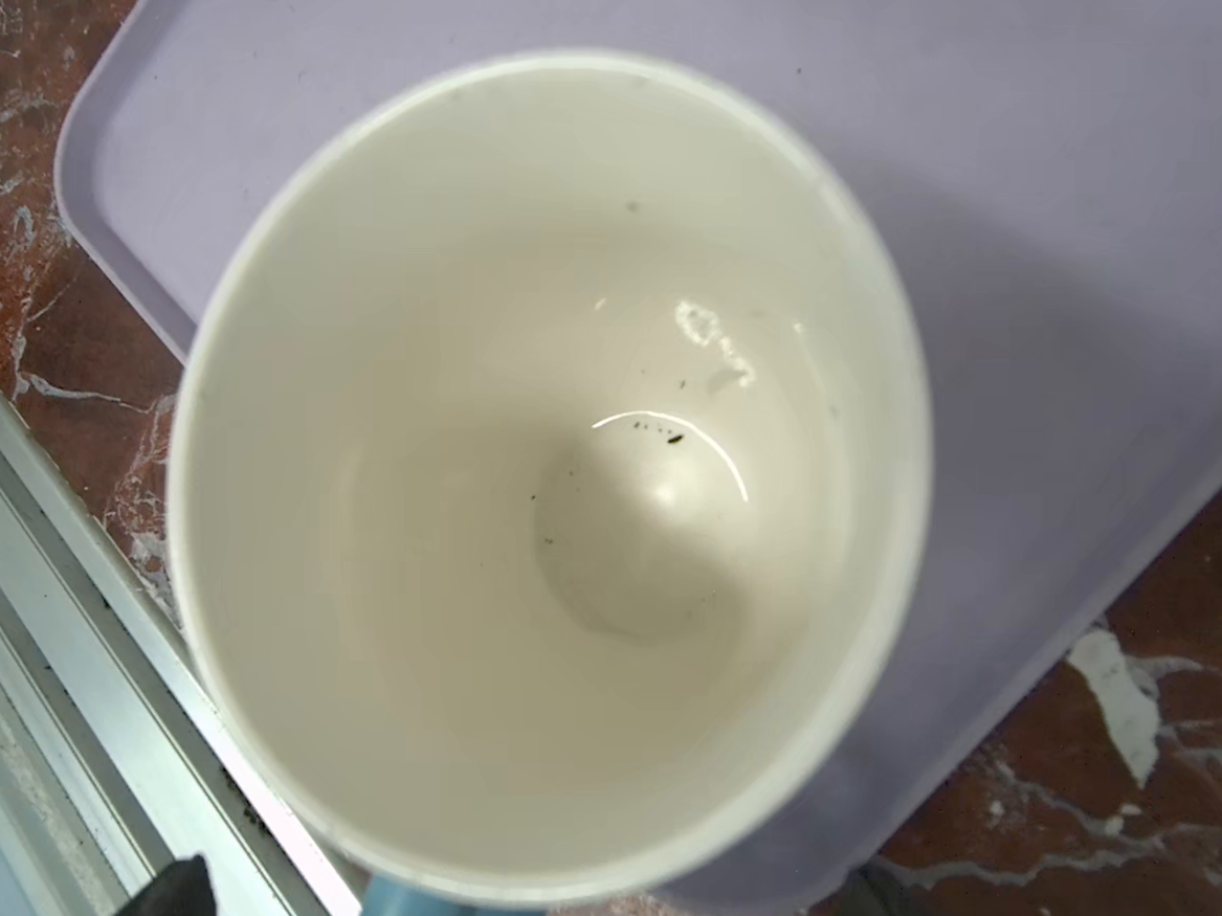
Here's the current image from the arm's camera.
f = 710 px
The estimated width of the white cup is 3.2 in.
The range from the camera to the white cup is 6.3 in.
